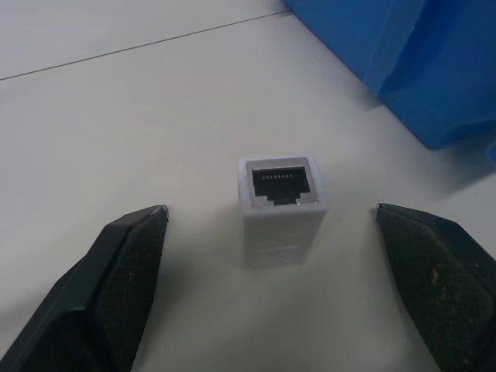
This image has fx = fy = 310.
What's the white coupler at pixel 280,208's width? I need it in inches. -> 0.8
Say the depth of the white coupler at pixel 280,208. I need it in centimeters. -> 7.5
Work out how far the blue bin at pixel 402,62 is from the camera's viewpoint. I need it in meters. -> 0.111
